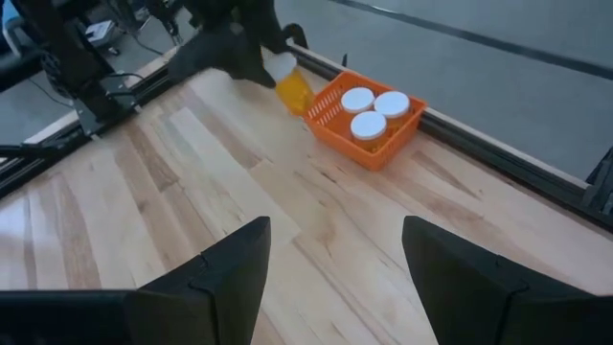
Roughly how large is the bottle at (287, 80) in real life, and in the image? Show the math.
Actual size ≈ 7.4 cm
Endpoints: (275, 55), (304, 112)
Apparent size = √((304 − 275)² + (112 − 55)²) = 64 px
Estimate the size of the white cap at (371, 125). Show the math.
Actual size ≈ 4.5 cm
Endpoints: (351, 125), (386, 125)
Apparent size = 386 − 351 = 35 px
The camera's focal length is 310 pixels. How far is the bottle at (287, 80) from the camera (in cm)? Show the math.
Distance = focal length × actual size ÷ apparent size = 310 × 7.4 ÷ 64 = 35.8 cm
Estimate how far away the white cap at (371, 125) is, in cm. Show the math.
Distance = focal length × actual size ÷ apparent size = 310 × 4.5 ÷ 35 = 39.9 cm
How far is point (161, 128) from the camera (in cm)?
63.2
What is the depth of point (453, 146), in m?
0.420
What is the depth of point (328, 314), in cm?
33.9
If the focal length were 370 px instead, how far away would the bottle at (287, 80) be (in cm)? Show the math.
Distance = focal length × actual size ÷ apparent size = 370 × 7.4 ÷ 64 = 42.8 cm
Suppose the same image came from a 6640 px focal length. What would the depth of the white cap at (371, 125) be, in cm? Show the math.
Distance = focal length × actual size ÷ apparent size = 6640 × 4.5 ÷ 35 = 853.7 cm
